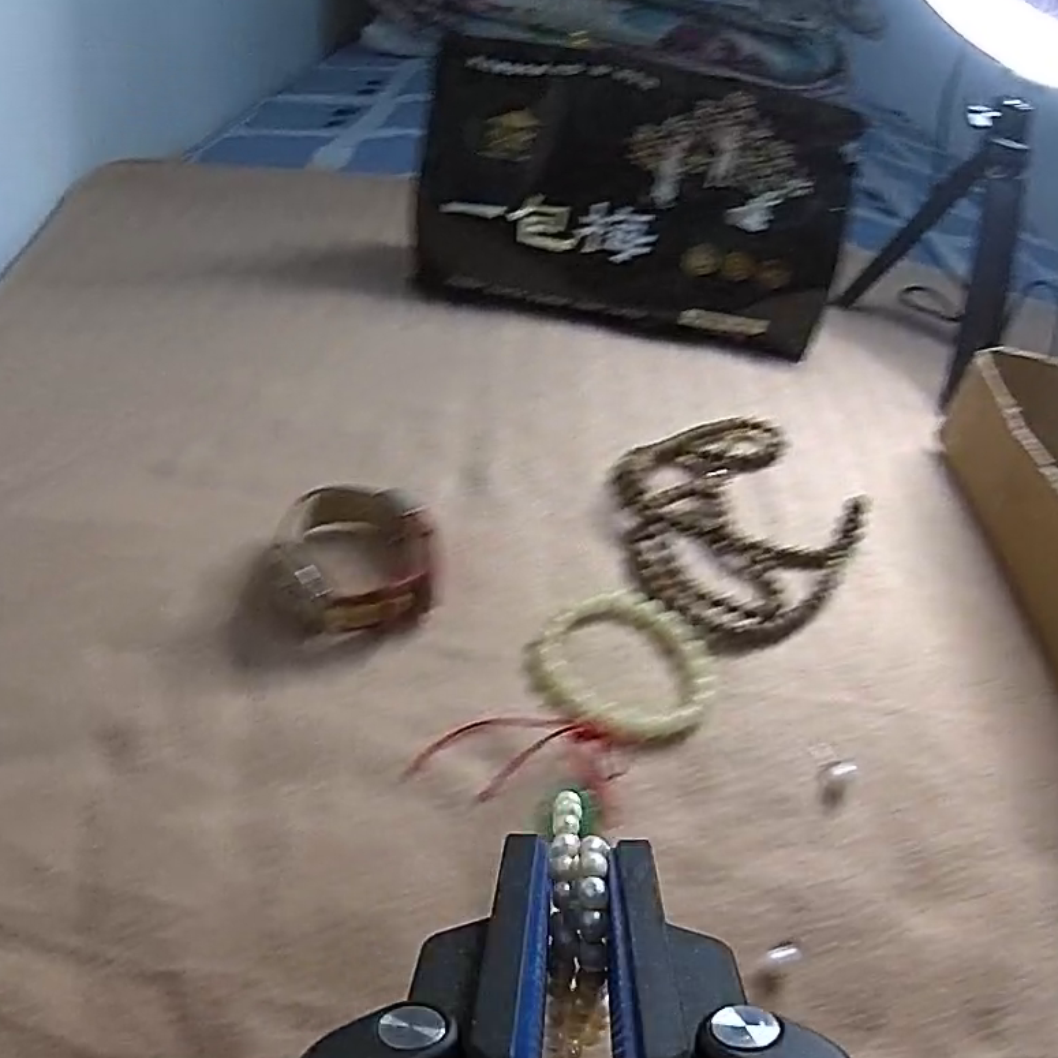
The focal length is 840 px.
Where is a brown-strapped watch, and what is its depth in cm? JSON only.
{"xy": [335, 505], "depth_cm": 29.9}
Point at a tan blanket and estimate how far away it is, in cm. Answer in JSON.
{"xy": [2, 821], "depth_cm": 21.2}
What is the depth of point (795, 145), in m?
0.381
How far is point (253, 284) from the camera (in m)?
0.422
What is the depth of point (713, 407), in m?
0.405
